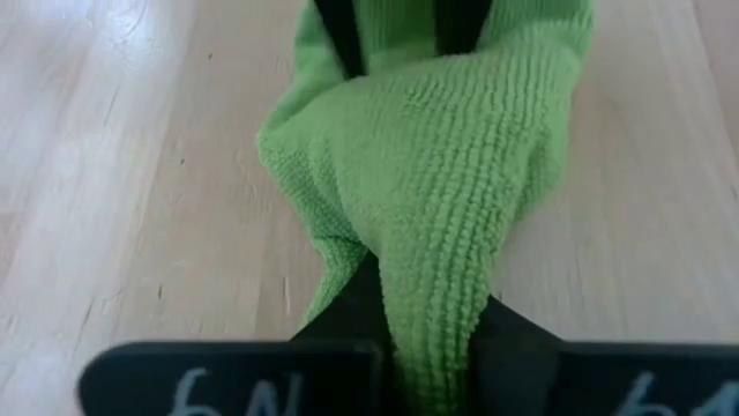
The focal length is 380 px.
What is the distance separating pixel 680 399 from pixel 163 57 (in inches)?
5.93

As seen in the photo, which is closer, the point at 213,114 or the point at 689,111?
the point at 689,111

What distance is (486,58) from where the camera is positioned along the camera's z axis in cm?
10.1

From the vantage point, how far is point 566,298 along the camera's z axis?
84 mm

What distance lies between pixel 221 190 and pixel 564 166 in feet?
0.30

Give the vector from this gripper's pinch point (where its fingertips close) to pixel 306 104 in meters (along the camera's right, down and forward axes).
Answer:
(-0.029, -0.049, 0.003)

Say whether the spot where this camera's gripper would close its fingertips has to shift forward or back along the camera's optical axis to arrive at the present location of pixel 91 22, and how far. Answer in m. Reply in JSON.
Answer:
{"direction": "forward", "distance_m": 0.027}

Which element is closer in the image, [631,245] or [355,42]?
[631,245]

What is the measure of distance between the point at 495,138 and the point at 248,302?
0.241 feet

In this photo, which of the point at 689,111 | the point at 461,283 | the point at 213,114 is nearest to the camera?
the point at 461,283

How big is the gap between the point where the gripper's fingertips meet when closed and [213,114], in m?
0.07

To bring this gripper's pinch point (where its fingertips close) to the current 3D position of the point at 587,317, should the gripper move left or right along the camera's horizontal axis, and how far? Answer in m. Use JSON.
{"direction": "right", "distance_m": 0.038}

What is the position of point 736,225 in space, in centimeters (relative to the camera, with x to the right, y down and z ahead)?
(8.3, 0.4, 8.4)

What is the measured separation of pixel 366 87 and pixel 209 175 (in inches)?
2.06

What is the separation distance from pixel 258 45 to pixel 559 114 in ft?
0.30

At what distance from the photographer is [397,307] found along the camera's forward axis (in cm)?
7.1

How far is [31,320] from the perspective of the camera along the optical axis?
0.350 feet

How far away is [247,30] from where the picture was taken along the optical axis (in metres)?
0.12

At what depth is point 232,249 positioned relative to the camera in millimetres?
102

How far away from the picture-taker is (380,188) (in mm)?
89

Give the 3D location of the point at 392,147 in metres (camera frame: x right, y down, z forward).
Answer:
(0.006, -0.015, 0.093)

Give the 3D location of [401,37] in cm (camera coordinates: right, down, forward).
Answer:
(1.0, -5.2, 11.4)

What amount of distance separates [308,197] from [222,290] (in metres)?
0.03

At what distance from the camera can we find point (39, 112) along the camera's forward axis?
12.7 centimetres

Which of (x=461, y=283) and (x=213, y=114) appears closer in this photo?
(x=461, y=283)

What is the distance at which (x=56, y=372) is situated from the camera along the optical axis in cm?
10.1

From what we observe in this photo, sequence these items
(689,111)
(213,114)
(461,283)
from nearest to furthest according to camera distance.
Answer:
(461,283)
(689,111)
(213,114)
